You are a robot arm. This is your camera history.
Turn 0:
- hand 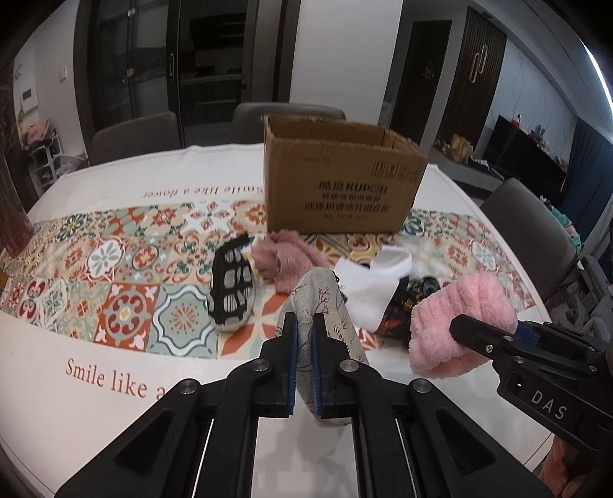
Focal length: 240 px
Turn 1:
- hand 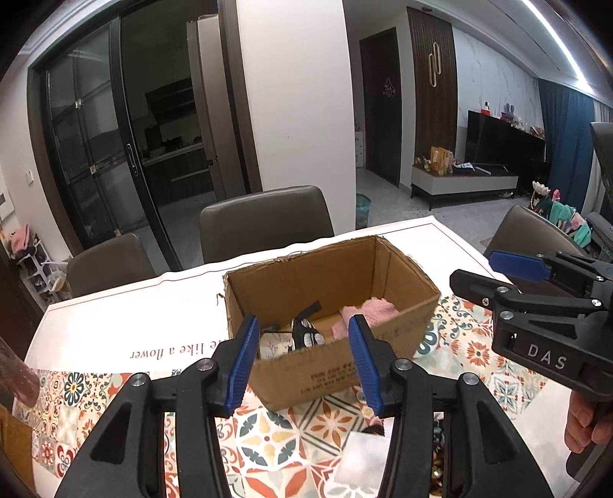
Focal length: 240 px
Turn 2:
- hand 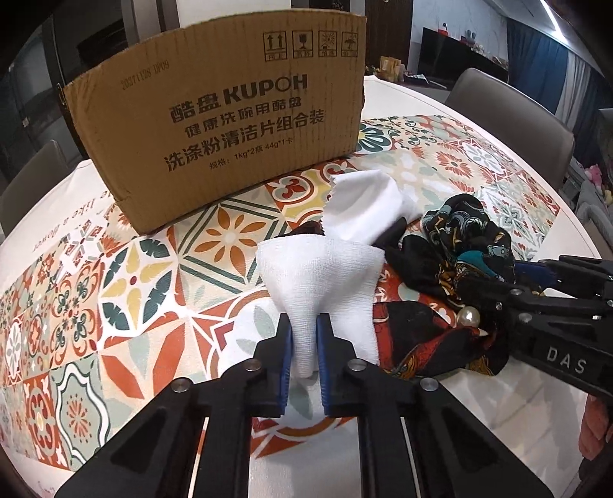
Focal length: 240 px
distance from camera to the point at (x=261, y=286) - 14.9 cm
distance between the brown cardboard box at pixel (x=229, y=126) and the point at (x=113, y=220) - 17.5 cm
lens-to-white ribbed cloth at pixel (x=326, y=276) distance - 12.0 cm
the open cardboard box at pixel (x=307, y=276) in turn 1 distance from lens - 34.0 cm
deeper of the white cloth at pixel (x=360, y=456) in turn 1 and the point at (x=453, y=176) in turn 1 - The point at (x=453, y=176) in turn 1
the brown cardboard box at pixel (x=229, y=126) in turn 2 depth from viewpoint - 14.5 cm
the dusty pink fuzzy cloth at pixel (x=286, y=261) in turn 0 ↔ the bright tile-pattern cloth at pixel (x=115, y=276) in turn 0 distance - 26.4 cm
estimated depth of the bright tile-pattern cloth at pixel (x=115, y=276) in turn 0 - 27.1 cm
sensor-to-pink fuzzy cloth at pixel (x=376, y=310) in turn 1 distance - 29.4 cm
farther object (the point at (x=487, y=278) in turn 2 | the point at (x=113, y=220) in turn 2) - The point at (x=113, y=220) in turn 2
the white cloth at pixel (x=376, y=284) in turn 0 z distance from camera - 27.7 cm
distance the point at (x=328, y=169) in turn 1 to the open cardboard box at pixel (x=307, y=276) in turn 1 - 116.2 cm
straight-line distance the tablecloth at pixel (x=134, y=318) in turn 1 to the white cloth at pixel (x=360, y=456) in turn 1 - 53.1 cm
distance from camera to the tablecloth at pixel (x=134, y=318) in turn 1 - 43.8 cm
